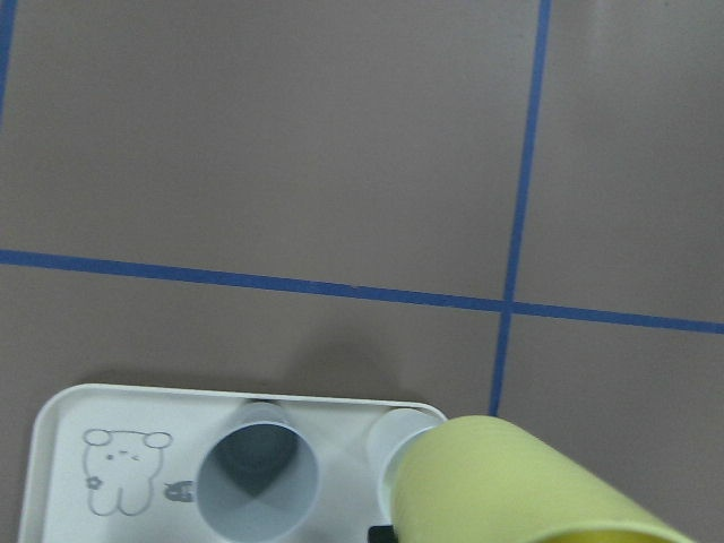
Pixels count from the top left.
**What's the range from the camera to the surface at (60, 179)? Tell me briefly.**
About 14.6 inches.

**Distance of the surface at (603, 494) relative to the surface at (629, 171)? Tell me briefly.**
My estimate is 16.9 inches.

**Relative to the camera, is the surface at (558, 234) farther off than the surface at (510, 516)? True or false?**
true

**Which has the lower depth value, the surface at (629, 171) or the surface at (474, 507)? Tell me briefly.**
The surface at (474, 507) is in front.

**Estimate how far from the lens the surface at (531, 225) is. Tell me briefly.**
Its depth is about 17.6 inches.

